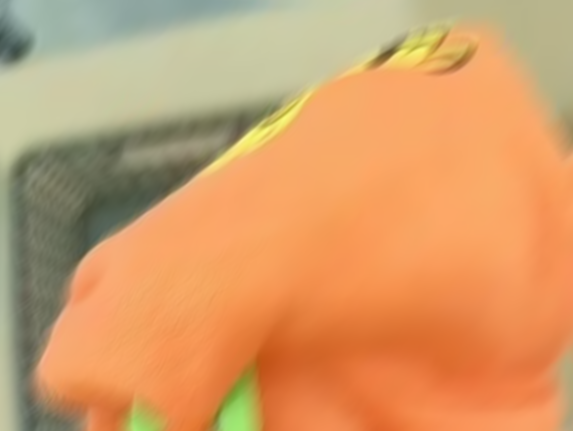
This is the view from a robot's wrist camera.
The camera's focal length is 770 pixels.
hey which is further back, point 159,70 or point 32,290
point 159,70

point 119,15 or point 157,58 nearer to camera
point 157,58

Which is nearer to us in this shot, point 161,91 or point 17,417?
point 17,417

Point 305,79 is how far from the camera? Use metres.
0.615 m

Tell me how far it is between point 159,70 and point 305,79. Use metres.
0.123 m

